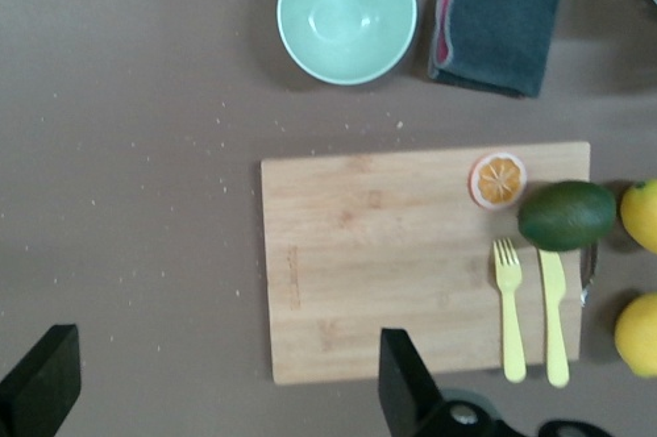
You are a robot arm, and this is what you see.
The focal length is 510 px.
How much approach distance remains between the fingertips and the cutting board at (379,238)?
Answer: 33.8 centimeters or so.
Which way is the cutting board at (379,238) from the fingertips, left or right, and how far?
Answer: Should be 12.6 centimeters to the right.
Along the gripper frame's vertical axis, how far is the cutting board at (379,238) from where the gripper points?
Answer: Go 6.4 centimeters down.
